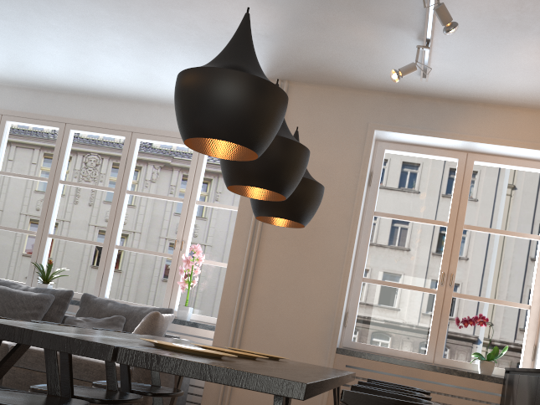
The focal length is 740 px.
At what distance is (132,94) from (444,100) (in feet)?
9.57

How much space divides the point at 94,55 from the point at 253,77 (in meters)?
3.95

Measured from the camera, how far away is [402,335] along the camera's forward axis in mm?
54550

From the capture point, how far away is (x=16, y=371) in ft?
17.0

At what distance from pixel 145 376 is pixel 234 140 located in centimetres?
295

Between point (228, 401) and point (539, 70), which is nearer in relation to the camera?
point (539, 70)

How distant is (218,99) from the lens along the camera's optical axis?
252 cm

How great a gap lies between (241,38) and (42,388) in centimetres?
168

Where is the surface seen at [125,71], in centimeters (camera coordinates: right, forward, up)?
(-123, 641, 111)

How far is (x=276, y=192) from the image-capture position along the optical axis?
3256mm

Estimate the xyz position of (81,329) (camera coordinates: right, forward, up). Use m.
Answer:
(-0.75, 2.92, -0.51)

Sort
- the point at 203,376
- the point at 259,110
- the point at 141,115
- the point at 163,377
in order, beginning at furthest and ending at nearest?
1. the point at 141,115
2. the point at 163,377
3. the point at 259,110
4. the point at 203,376

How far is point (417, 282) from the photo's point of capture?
5534cm

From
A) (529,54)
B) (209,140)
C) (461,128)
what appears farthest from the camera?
(461,128)

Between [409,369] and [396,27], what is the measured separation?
238cm

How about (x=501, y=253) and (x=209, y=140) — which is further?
(x=501, y=253)

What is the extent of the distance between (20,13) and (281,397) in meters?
4.43

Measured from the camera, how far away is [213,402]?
18.0ft

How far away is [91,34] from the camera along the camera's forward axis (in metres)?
5.71

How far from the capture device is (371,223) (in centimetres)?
582

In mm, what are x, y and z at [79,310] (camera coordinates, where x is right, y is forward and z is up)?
(-1606, 6147, -910)

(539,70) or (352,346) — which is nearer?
(539,70)

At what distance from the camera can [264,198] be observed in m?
3.49
